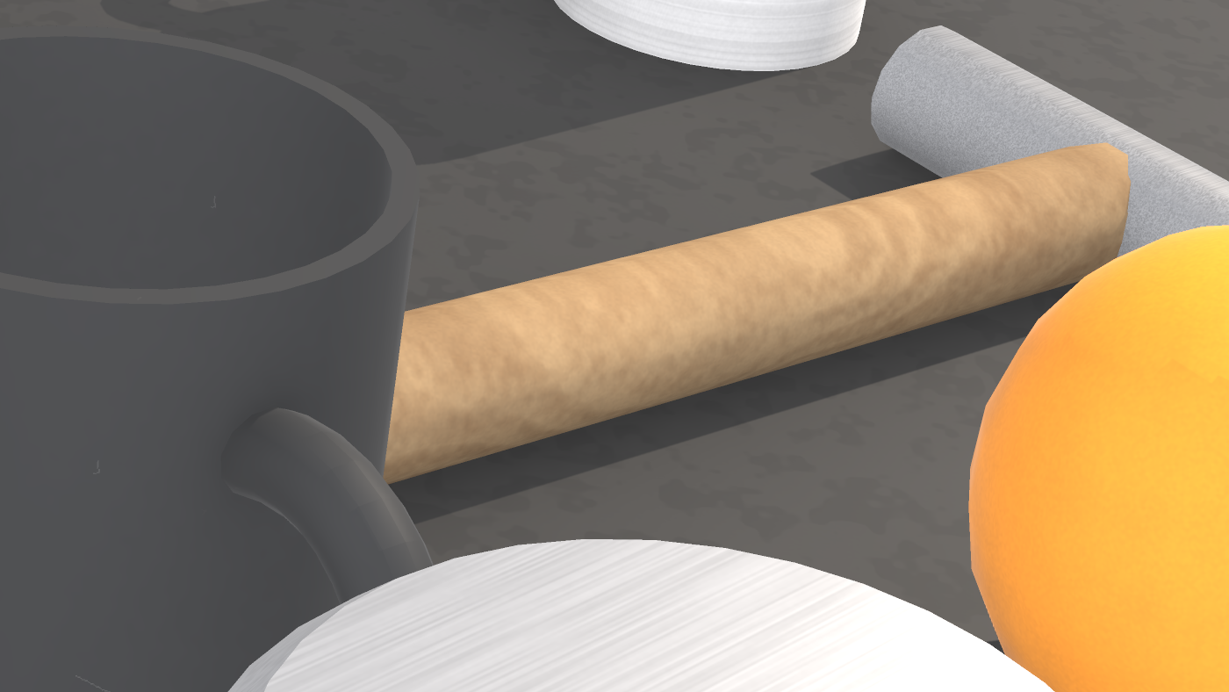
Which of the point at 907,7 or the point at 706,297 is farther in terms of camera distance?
the point at 907,7

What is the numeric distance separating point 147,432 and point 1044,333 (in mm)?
148

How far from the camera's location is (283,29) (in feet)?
1.892

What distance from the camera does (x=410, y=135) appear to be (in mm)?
541

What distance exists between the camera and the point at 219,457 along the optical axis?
0.924ft

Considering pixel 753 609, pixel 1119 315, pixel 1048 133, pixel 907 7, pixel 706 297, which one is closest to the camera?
pixel 753 609

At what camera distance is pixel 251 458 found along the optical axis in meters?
0.278

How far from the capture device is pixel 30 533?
0.281 m

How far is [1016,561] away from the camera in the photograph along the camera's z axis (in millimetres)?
369

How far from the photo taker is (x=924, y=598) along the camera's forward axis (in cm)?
42.5

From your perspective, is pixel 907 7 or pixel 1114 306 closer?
pixel 1114 306

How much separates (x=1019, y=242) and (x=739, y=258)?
63 millimetres

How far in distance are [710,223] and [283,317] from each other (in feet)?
0.839

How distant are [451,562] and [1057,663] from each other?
0.556 feet

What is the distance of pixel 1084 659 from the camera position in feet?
1.188

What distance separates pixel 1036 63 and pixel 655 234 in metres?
0.142

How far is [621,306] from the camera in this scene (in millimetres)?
442

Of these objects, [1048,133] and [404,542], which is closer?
[404,542]

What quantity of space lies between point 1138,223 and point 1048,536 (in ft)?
0.537

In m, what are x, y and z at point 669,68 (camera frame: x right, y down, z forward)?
(0.012, -0.059, 0.590)

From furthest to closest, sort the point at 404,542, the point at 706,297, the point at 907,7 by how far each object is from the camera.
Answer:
the point at 907,7 > the point at 706,297 > the point at 404,542

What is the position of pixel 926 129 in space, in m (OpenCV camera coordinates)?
(0.062, -0.043, 0.549)

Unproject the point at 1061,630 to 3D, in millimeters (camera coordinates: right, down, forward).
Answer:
(59, 37, 364)
